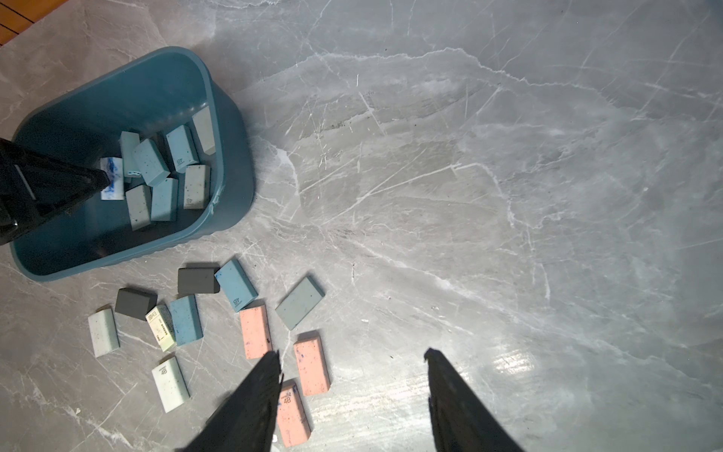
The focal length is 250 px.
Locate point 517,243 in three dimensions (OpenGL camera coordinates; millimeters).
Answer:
(141, -18, -217)

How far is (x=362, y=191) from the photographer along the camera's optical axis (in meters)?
0.248

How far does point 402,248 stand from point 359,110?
0.440 feet

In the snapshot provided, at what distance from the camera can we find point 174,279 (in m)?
0.284

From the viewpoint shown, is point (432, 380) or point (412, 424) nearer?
point (432, 380)

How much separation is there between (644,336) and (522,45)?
0.243m

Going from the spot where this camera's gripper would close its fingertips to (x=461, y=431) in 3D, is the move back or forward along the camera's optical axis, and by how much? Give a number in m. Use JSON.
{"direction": "back", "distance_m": 0.029}

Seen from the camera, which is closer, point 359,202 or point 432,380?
point 432,380

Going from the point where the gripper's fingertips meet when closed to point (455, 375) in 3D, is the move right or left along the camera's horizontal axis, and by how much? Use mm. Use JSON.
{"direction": "right", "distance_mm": 31}

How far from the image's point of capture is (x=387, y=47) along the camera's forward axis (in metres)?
0.255

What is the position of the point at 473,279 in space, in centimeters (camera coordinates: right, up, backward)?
(10.5, -4.8, -22.1)

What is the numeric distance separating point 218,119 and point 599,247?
327 mm

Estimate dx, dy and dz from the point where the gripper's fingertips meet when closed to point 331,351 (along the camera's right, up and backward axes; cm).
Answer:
(-2.2, -6.5, -14.6)

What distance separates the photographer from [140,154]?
0.280 meters

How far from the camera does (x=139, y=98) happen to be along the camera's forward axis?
26.8 centimetres

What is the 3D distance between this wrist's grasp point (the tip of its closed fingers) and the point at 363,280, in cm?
14.6

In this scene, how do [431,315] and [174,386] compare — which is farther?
[174,386]

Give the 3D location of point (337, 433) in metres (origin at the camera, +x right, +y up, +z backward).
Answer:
(-0.015, -0.183, -0.234)

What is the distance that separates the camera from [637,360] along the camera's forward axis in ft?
0.634

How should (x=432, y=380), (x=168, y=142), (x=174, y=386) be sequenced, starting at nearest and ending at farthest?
(x=432, y=380), (x=174, y=386), (x=168, y=142)

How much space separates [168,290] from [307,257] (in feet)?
0.555

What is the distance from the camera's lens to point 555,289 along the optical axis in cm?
20.8

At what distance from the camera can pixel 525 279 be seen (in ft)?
0.700

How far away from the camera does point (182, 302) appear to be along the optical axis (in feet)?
0.879

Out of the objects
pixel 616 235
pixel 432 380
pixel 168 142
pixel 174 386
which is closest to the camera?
pixel 432 380

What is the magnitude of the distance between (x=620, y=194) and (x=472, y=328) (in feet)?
0.511

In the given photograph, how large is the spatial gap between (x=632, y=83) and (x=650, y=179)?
2.99 inches
